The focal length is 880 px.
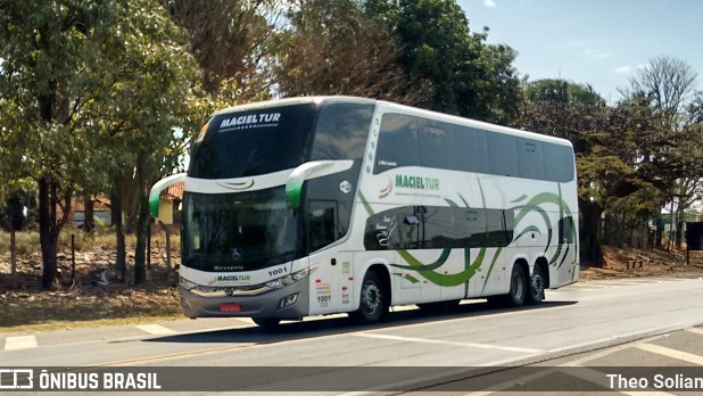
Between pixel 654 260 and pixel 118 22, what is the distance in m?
43.0

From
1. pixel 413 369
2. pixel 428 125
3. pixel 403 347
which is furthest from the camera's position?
pixel 428 125

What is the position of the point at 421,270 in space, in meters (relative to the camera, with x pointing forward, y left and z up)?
(18.84, -1.49, -1.54)

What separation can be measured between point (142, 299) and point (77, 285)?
2946 millimetres

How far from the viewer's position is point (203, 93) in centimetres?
2683

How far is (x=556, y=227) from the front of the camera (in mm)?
24446

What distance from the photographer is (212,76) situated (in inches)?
1177

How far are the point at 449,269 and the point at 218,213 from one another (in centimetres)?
608

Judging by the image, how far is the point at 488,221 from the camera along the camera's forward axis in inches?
838

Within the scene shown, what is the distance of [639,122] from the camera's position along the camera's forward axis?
48542 mm

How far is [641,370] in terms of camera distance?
1114cm

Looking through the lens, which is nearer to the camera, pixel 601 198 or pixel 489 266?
pixel 489 266

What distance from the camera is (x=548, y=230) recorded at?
24.1m

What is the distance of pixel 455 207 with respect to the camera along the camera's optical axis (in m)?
20.0

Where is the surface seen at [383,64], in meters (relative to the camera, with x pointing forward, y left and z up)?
(36.94, -1.36, 5.59)

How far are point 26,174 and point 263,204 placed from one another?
10.3 metres

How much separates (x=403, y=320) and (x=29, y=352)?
7.96 meters

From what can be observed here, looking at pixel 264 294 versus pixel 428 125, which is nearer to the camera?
pixel 264 294

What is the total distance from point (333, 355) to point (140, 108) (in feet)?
40.6

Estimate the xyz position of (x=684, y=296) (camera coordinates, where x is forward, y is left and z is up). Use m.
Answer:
(25.03, -9.43, -2.79)

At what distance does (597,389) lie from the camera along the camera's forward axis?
32.1ft

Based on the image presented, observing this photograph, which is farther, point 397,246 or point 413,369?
point 397,246

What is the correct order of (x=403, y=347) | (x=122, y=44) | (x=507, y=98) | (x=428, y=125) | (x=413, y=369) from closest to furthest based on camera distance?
(x=413, y=369) → (x=403, y=347) → (x=428, y=125) → (x=122, y=44) → (x=507, y=98)
